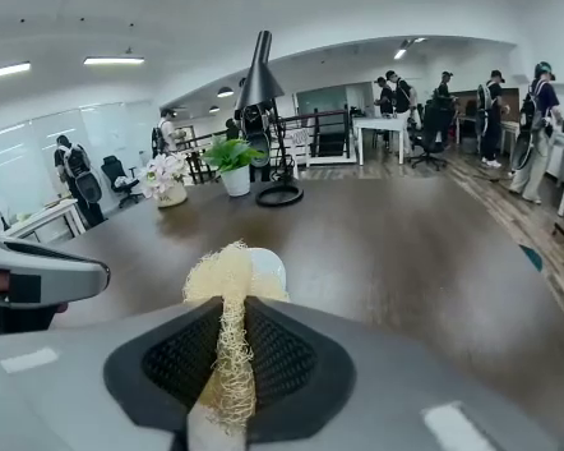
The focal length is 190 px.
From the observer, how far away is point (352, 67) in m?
3.210

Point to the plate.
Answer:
(269, 262)

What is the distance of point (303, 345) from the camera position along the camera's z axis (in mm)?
69

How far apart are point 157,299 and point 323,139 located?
13.522 ft

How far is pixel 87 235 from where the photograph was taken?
1.558 ft

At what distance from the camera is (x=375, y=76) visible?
126.60 inches

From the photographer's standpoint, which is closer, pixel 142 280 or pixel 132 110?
pixel 142 280

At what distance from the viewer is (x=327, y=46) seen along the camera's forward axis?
250.7cm

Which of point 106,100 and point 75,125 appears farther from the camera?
point 106,100

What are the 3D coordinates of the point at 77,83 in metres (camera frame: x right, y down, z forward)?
(-4.049, -2.894, 1.922)

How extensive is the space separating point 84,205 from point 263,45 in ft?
10.516

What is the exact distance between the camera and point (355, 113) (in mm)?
3919

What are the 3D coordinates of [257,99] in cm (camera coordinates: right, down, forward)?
(-4.9, -30.0, 40.3)

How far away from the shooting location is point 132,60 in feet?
7.021

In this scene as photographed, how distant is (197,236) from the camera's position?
0.416 metres

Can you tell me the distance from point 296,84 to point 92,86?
459.4cm

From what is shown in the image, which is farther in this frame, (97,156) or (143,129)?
(143,129)

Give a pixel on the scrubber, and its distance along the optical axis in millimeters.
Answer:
[225,280], 112 millimeters

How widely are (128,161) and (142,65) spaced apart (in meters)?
2.521
